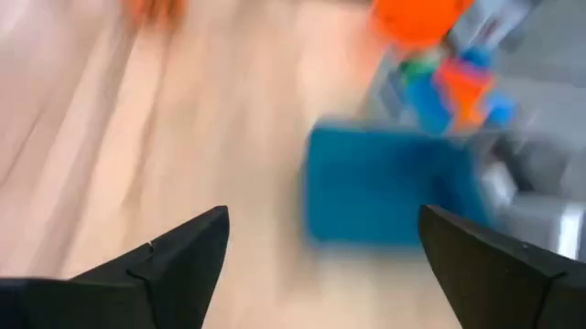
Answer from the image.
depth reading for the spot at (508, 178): 0.36m.
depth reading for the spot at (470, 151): 0.33m.
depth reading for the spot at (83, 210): 0.28m.
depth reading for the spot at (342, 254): 0.31m.
